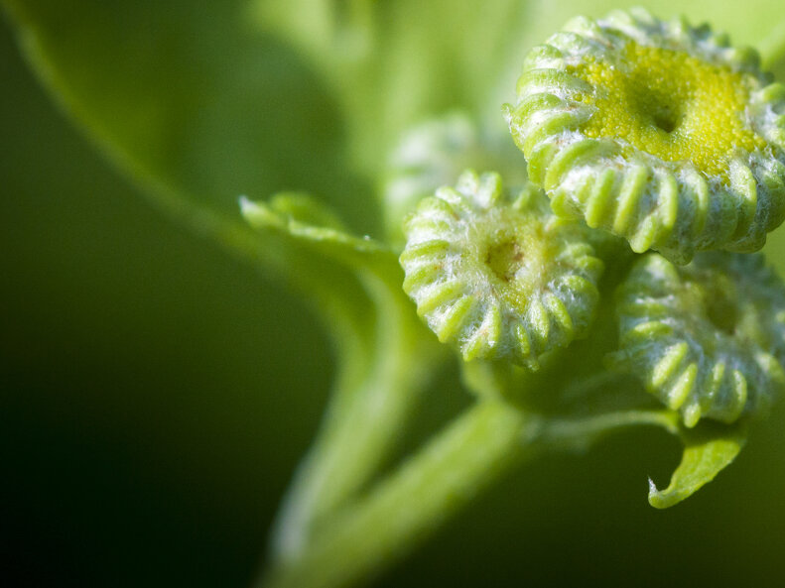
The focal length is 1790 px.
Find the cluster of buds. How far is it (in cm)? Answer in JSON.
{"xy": [644, 195], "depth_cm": 4.3}
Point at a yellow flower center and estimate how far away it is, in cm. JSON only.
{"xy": [671, 107], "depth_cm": 4.7}
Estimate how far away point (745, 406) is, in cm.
4.6
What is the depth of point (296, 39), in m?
0.063
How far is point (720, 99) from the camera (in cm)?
4.7
